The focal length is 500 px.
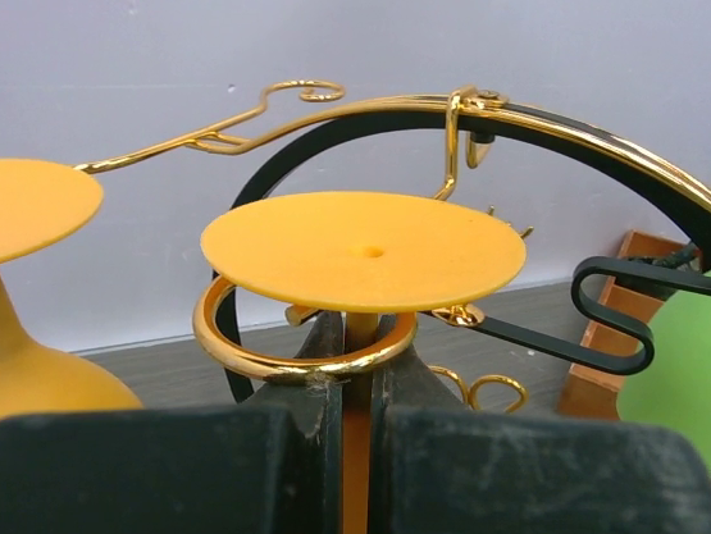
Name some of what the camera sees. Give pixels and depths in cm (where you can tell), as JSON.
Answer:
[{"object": "rack", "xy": [263, 364], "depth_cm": 9.3}, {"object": "upturned orange glass", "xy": [363, 251]}]

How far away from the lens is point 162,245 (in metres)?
0.47

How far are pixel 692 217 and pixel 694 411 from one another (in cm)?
15.1

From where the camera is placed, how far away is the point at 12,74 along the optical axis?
0.37m

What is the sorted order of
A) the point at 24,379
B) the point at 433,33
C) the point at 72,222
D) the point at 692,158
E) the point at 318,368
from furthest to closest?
the point at 692,158
the point at 433,33
the point at 24,379
the point at 72,222
the point at 318,368

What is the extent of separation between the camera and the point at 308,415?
2.98 inches

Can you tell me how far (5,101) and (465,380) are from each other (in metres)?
0.44

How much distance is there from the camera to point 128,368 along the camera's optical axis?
45.7cm

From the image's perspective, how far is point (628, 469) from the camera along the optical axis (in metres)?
0.03

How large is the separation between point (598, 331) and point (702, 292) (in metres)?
0.34

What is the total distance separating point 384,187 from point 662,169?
0.37 meters

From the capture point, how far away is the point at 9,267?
43.6cm

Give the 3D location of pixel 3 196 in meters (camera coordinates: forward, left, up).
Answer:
(0.149, 0.104, 0.021)

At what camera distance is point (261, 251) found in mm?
107

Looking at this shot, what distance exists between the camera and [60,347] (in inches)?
19.07

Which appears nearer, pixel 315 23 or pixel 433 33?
pixel 315 23

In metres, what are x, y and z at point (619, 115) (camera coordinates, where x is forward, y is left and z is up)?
(0.561, -0.300, 0.172)

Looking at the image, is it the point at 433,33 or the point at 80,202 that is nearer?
the point at 80,202
